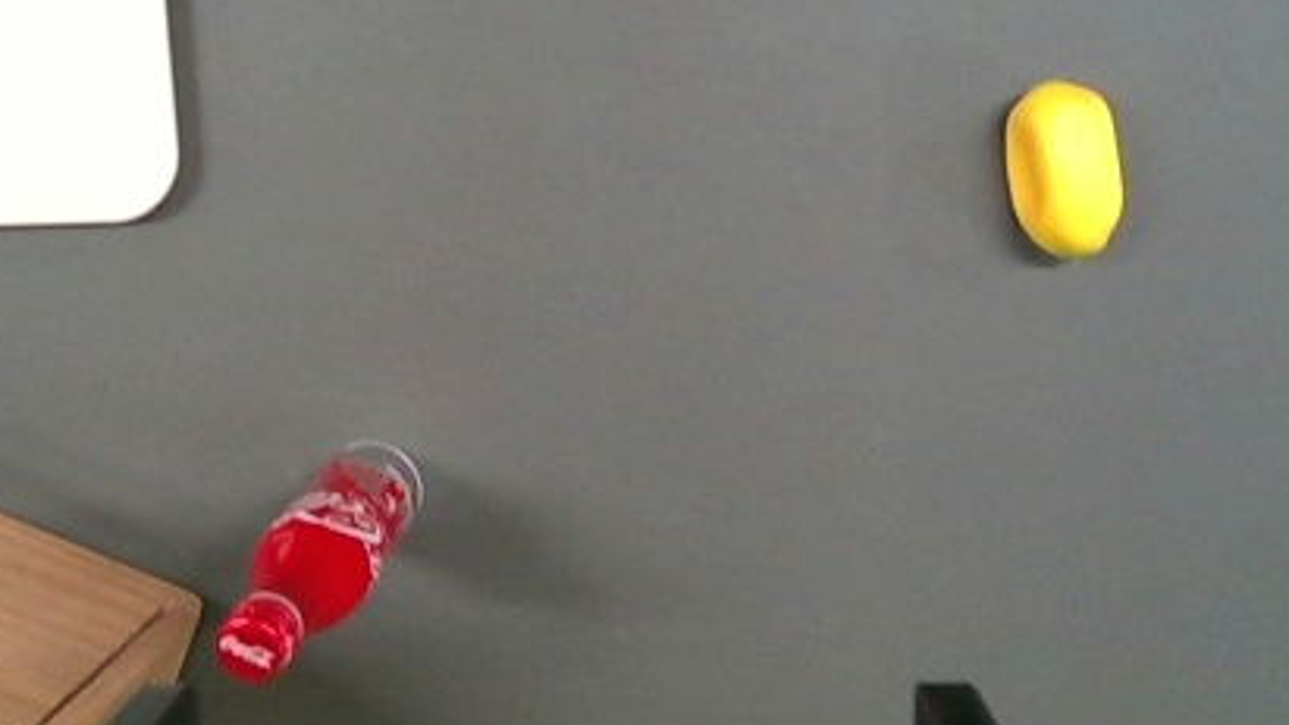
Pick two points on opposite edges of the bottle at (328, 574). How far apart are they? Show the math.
Real size: about 5.0 cm
Edge pixels: (274, 524), (359, 603)
Size in pixels = sqrt((359 - 274)^2 + (603 - 524)^2) = 116 px
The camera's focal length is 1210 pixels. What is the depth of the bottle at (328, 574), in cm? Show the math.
Depth = focal length * real size / size in pixels = 1210 * 5.0 / 116 = 52.2 cm
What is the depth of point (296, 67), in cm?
59.6
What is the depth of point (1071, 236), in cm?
56.9
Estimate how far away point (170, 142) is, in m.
0.601
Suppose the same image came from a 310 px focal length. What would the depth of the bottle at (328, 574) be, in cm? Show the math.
Depth = focal length * real size / size in pixels = 310 * 5.0 / 116 = 13.4 cm
